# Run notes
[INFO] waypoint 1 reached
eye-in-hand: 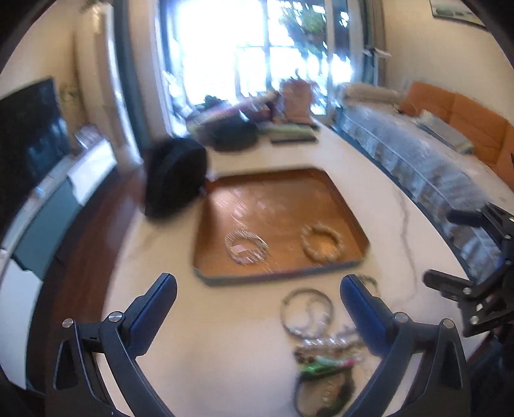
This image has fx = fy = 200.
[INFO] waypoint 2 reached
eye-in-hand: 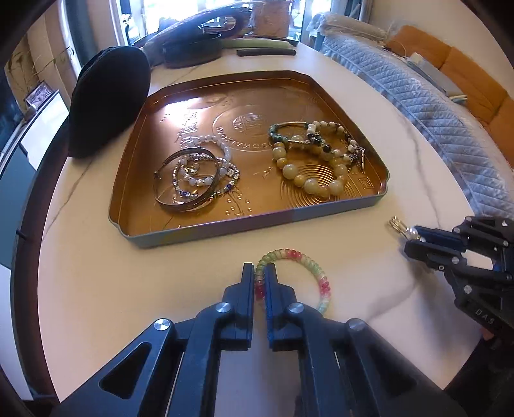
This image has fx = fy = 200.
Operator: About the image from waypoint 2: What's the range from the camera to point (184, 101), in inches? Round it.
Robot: 9 inches
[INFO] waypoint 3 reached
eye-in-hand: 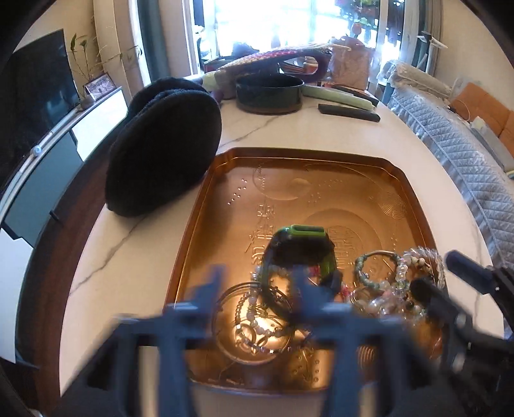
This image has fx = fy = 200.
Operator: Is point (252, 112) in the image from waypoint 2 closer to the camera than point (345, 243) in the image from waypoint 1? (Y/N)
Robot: Y
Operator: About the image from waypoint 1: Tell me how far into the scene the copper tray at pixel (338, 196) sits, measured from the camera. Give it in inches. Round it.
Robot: 14 inches
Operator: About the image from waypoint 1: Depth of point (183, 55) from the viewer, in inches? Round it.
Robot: 81 inches
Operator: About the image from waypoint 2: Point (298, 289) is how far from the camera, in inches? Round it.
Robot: 5 inches
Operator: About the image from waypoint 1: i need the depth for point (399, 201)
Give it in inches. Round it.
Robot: 14 inches
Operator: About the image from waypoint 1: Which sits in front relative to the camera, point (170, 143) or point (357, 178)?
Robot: point (170, 143)
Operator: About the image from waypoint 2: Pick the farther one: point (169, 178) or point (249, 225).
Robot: point (169, 178)
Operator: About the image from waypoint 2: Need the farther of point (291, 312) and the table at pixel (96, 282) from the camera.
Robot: the table at pixel (96, 282)
